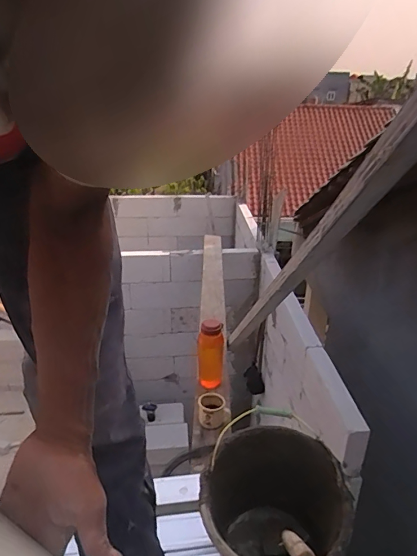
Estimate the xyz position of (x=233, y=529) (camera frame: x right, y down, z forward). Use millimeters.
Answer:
(50, 515, 855)

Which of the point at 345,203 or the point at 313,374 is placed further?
the point at 313,374

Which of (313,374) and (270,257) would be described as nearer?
(313,374)

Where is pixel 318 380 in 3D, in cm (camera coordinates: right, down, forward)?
(39.7, 36.8, 150.2)

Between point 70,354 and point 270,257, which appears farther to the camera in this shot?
point 270,257

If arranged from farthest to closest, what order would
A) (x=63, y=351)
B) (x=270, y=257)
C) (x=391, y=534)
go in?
1. (x=270, y=257)
2. (x=391, y=534)
3. (x=63, y=351)

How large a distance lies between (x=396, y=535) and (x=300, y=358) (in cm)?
85.3

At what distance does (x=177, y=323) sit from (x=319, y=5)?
218.5 centimetres

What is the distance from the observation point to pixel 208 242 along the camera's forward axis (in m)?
2.475

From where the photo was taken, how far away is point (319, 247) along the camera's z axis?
2.280 ft

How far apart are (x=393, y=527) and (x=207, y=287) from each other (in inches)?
51.43

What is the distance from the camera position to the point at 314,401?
5.123 ft

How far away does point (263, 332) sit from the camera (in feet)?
7.780

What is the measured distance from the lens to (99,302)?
41.6 centimetres

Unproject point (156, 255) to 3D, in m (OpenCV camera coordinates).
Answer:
(-0.325, -0.140, 2.627)

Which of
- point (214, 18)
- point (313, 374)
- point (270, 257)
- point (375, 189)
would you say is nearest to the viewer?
point (375, 189)

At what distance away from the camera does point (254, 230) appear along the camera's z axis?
291.3cm

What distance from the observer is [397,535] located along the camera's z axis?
173.9 cm

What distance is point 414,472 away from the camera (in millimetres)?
1916

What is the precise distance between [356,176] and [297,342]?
4.073ft

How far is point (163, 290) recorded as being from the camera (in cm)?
267.1

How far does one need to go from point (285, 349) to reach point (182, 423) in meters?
1.002

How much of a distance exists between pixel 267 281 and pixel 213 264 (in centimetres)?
35.2
